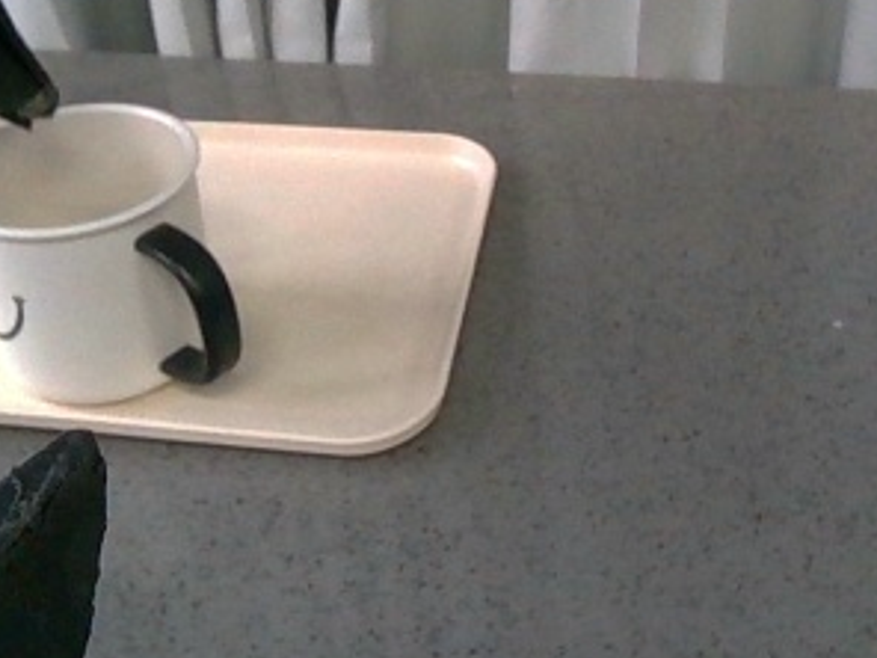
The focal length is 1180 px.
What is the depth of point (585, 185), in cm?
59.9
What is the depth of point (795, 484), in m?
0.421
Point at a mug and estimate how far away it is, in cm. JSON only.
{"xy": [105, 297], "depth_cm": 43.0}
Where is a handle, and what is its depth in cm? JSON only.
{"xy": [164, 244], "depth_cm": 42.4}
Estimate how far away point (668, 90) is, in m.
0.690
